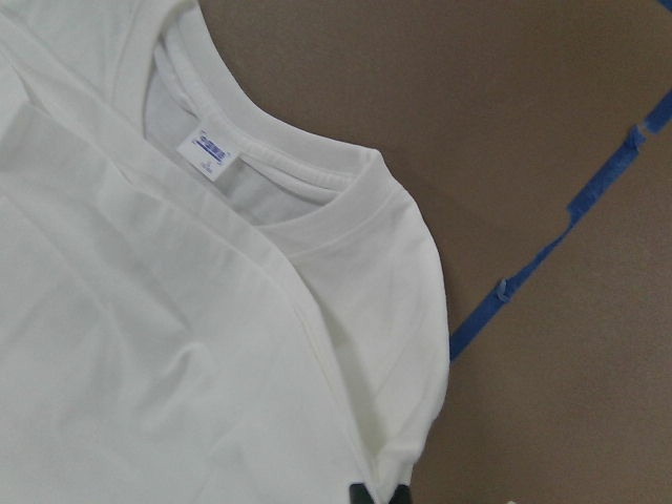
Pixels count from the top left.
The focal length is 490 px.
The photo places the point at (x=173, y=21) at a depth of 294mm.
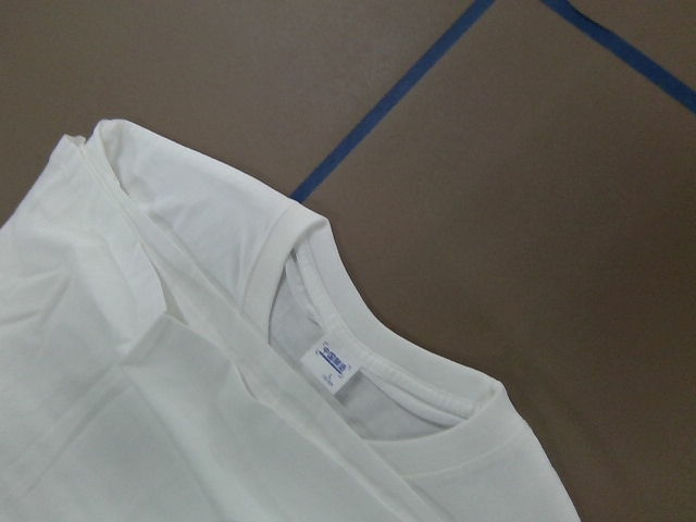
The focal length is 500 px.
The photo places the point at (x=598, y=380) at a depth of 273mm.
